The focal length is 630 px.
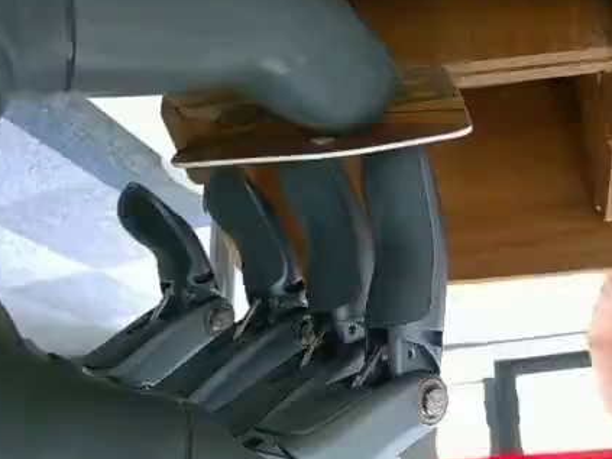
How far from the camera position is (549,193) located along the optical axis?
6.55 inches

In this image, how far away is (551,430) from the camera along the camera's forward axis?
3071 mm

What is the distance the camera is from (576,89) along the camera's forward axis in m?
0.174

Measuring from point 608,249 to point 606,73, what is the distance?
0.047 m

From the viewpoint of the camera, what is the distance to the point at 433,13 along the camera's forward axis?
141 mm

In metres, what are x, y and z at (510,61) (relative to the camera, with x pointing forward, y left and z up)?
(0.130, -0.043, 0.035)

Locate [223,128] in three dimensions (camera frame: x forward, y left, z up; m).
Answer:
(0.142, 0.018, 0.022)

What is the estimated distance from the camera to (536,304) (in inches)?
106.86

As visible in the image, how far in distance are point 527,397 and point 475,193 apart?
3.350m

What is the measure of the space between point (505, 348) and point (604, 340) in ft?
8.201

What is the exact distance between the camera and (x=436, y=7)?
0.464 feet

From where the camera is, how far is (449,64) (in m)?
0.133

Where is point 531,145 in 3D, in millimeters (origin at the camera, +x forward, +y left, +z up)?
(175, -65, 24)

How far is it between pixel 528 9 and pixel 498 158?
5.0cm

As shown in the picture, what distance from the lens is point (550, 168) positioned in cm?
17.0

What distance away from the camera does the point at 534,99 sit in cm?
18.1
